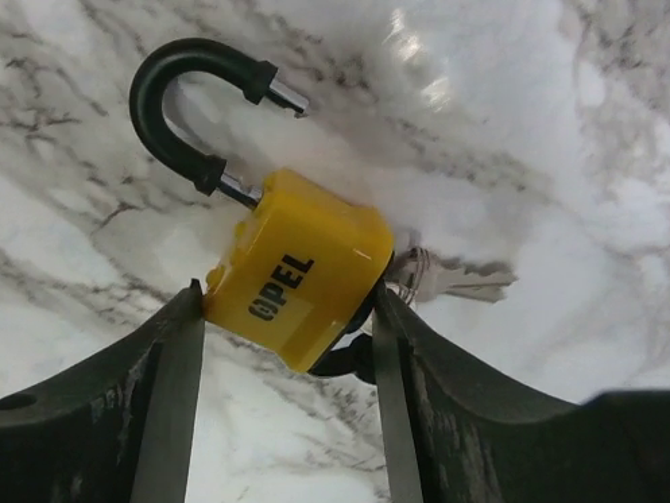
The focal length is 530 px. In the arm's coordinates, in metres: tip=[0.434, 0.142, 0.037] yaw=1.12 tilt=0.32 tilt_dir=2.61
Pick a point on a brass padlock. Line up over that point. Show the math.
Brass padlock: at (305, 260)
Going straight down, the gripper lands at: (289, 296)
Error right in the image ≈ 0.004 m
Error up in the image ≈ 0.016 m
Image right, in the arm's axes = (cos(yaw), sin(yaw)) = (cos(1.12), sin(1.12)) = (0.436, 0.900)
Image up, in the arm's axes = (-sin(yaw), cos(yaw)) = (-0.900, 0.436)
Move = error right × image right + error up × image up = 0.004 × (0.436, 0.900) + 0.016 × (-0.900, 0.436) = (-0.013, 0.011) m
New position = tip + move = (0.434, 0.142) + (-0.013, 0.011) = (0.421, 0.153) m
Distance to move = √((-0.013)² + 0.011²) = 0.017 m
Lined up to begin with (within 0.02 m)? 0.017 < 0.02, so yes
